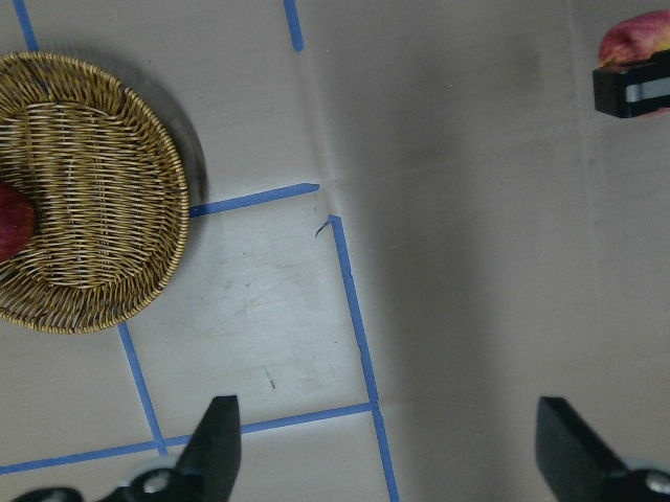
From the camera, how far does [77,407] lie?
509mm

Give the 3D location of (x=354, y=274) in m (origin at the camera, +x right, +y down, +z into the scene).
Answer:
(0.016, 0.021, 0.475)

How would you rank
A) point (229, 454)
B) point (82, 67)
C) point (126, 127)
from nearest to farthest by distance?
point (229, 454)
point (82, 67)
point (126, 127)

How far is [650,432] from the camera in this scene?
503 mm

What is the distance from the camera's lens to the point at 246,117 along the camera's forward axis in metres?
0.446

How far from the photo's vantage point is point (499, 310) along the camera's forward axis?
1.573 feet

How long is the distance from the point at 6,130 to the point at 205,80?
191 mm

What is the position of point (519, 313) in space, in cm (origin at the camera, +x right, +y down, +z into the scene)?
(18.0, 6.0, 48.0)

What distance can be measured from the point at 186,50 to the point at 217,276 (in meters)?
0.210

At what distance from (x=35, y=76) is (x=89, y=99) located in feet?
0.147

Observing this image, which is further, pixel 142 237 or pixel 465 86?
pixel 142 237

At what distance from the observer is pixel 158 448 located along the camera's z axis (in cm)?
51.7

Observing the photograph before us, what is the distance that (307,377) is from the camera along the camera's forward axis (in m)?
0.497

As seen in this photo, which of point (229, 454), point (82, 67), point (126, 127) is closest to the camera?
point (229, 454)

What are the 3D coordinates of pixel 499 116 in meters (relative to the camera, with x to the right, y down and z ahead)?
(0.147, -0.124, 0.443)

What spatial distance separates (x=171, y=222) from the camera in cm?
44.9

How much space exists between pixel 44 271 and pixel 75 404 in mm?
146

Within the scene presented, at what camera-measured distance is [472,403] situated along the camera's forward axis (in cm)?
50.0

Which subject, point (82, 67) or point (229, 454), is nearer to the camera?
point (229, 454)

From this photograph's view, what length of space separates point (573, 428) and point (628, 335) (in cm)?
42.6

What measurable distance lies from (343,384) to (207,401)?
143mm

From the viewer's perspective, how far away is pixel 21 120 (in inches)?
17.51
